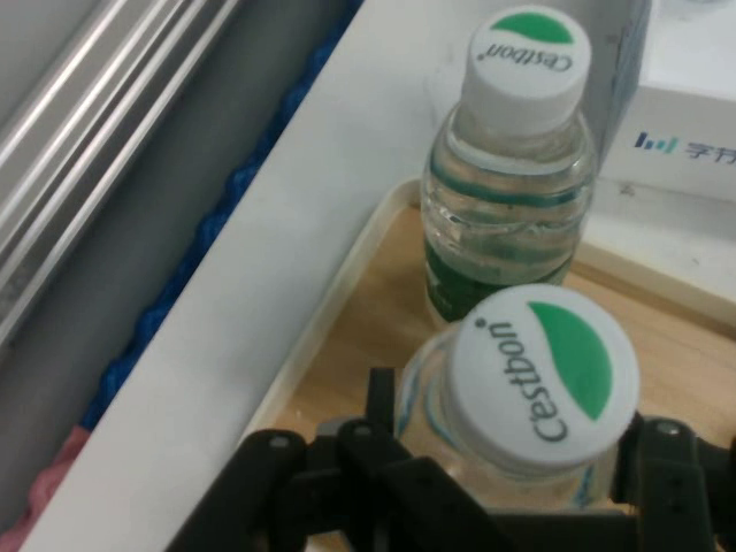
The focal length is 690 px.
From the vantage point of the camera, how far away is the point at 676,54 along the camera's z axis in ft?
1.304

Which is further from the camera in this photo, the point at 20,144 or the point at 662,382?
the point at 20,144

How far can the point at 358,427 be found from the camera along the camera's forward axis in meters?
0.135

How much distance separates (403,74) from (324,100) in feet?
0.159

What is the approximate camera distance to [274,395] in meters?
0.336

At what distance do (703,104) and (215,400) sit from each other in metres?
0.265

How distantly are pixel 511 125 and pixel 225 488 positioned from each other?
111 mm

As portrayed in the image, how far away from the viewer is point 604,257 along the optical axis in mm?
353

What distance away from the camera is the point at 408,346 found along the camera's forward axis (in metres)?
0.345

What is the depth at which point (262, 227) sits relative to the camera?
0.380m

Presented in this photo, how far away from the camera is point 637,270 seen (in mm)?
347

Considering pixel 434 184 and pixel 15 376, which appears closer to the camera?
pixel 434 184

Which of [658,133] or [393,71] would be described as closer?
[658,133]

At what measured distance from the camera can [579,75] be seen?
0.170 m

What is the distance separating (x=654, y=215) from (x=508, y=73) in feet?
0.740

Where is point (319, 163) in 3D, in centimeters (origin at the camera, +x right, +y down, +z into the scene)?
(-2.8, -6.3, 39.1)

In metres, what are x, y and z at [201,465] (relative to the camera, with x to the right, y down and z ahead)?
(-0.080, 0.092, 0.337)

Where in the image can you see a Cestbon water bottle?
(522, 391)
